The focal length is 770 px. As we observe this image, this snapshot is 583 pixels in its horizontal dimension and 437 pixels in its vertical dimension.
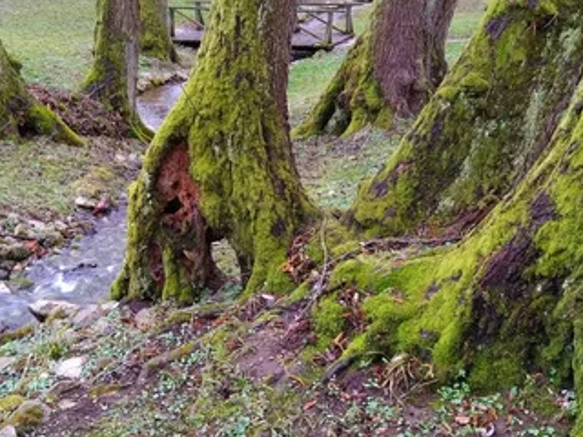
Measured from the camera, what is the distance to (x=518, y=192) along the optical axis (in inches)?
128

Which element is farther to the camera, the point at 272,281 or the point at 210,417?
the point at 272,281

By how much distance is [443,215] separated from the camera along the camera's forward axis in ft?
14.3

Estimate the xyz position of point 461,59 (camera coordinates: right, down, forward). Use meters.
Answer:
(0.96, -0.90, 4.36)

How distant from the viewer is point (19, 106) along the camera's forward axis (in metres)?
9.90

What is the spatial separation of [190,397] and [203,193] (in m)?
1.54

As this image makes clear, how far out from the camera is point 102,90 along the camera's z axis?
11490mm

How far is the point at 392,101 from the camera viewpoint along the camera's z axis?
10348mm

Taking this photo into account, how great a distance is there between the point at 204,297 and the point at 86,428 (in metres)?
1.57

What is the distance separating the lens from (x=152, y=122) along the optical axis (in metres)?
13.4

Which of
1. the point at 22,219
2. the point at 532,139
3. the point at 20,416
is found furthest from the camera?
the point at 22,219

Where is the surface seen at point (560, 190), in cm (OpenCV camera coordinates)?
(102, -11, 298)

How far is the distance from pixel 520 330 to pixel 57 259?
17.4 feet

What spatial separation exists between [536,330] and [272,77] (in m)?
2.34

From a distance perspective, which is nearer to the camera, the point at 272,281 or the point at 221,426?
the point at 221,426

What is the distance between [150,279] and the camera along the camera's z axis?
5.14m

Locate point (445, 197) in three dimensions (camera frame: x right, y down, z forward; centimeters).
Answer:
(86, -12, 438)

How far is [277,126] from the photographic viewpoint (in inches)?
186

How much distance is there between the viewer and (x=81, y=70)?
14941 millimetres

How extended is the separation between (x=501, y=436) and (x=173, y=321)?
6.95 feet

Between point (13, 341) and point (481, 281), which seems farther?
point (13, 341)

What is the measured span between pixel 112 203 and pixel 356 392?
614 cm

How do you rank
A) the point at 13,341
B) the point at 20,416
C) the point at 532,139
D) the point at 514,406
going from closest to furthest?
the point at 514,406 < the point at 20,416 < the point at 532,139 < the point at 13,341
